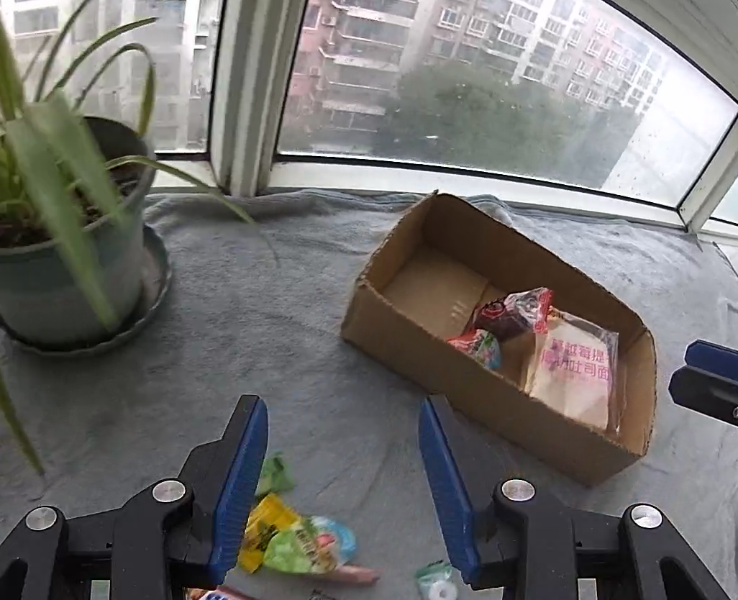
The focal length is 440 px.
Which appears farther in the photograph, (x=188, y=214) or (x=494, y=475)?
(x=188, y=214)

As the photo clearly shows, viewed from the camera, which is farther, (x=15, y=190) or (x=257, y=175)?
(x=257, y=175)

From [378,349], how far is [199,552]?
0.875 ft

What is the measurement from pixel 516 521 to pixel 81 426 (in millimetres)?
270

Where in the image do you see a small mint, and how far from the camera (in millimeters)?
(442, 596), 226 millimeters

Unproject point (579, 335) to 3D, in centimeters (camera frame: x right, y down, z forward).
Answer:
(18.0, 3.1, 34.8)

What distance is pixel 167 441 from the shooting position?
248 mm

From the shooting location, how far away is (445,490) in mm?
86

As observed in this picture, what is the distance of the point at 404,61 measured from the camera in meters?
0.405

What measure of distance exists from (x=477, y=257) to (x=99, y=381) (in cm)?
35.2

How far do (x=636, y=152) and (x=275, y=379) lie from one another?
66.5 cm

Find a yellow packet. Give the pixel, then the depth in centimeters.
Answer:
(270, 524), 22.9 centimeters

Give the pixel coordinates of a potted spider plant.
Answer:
(57, 239)

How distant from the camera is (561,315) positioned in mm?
365

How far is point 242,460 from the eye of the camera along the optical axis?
87 mm

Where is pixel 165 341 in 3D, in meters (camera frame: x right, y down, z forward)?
(-0.146, 0.030, 0.294)

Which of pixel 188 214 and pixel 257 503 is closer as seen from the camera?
pixel 257 503

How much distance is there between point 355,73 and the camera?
0.400 metres

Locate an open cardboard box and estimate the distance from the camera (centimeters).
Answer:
(496,391), 28.8 centimeters

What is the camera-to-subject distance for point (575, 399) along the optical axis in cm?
31.2

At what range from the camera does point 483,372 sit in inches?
11.15
